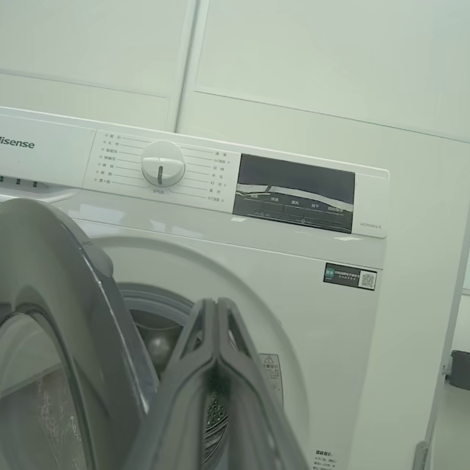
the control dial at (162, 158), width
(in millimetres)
I'd put it at 54 millimetres.
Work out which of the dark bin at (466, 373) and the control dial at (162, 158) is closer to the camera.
The control dial.
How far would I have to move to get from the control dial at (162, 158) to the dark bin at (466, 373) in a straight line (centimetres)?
Looks like 360.0 centimetres.
